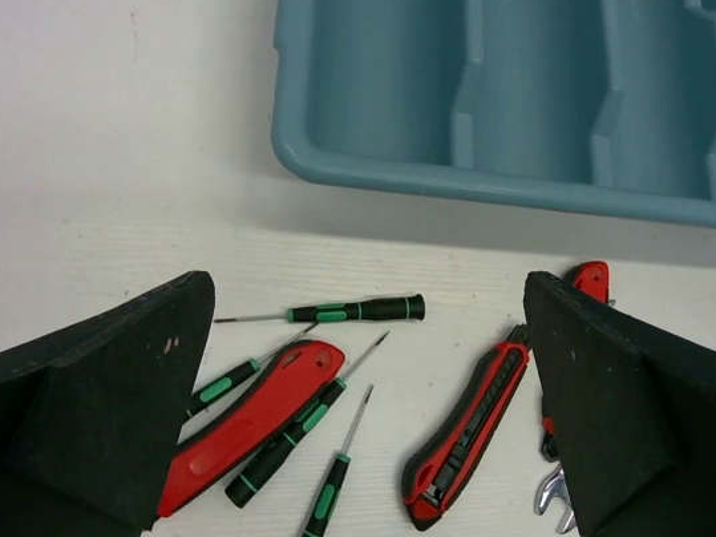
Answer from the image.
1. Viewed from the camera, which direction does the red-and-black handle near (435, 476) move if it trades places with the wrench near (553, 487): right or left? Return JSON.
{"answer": "right"}
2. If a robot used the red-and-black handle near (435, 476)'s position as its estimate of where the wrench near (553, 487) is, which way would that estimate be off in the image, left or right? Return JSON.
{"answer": "left"}
